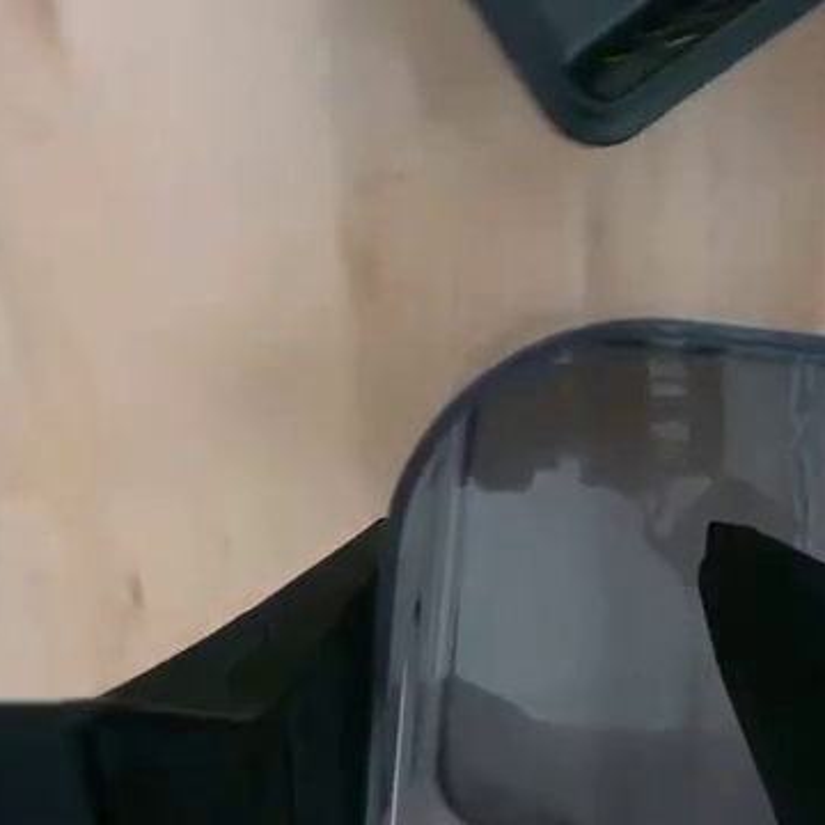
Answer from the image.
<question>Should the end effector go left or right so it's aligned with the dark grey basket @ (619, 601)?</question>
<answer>I'm going with right.</answer>
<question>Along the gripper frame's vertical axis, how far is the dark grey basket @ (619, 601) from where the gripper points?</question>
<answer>Move the gripper 39 mm down.</answer>
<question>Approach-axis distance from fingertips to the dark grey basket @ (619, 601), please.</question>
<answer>Roughly 41 mm.</answer>
